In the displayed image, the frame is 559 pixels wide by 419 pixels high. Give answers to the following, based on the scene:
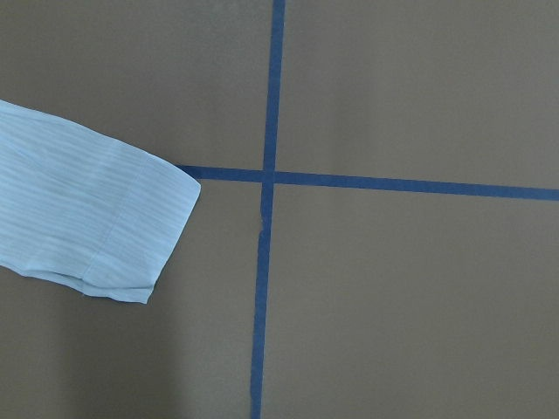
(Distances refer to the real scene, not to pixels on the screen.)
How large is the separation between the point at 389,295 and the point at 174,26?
11.16 inches

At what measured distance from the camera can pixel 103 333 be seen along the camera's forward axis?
0.321m

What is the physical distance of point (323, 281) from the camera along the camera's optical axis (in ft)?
1.116

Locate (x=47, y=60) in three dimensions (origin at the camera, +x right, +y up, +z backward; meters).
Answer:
(-0.180, 0.114, -0.311)

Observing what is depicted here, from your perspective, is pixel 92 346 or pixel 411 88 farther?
pixel 411 88

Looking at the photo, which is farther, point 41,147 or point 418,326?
point 418,326

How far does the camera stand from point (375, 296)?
346 millimetres

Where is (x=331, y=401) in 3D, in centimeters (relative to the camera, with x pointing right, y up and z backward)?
(4.3, -16.5, -34.4)

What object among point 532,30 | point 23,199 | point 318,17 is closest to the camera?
point 23,199

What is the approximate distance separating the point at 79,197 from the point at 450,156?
1.010 ft

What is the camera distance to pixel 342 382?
0.345 m

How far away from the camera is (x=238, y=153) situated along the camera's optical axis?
1.079 ft

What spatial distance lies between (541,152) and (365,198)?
0.167 meters

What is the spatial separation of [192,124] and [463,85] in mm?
233

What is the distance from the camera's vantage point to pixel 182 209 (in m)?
0.323

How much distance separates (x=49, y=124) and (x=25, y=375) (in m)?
0.197

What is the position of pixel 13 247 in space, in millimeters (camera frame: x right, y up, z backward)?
(-205, -30, -310)

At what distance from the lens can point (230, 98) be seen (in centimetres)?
32.7

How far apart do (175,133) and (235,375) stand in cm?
20.4

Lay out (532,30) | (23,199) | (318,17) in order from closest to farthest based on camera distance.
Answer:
(23,199) < (318,17) < (532,30)

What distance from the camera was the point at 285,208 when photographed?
0.335 meters

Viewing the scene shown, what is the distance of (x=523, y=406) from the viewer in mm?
365

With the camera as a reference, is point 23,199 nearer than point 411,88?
Yes
